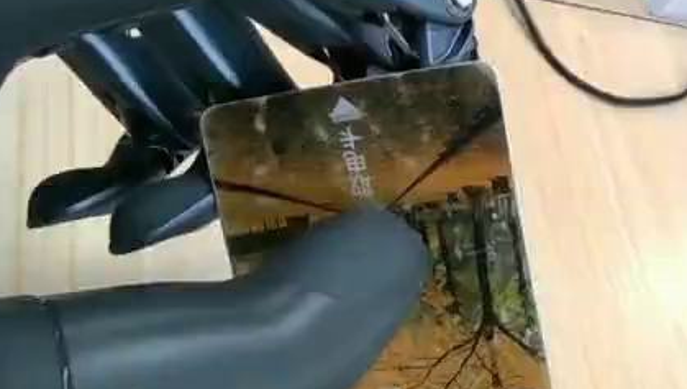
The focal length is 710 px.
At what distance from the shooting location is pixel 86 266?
0.237 metres

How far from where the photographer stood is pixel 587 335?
30.5cm

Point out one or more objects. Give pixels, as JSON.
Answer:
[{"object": "card", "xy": [469, 340]}]

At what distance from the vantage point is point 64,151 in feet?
0.814

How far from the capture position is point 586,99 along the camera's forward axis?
1.212 ft
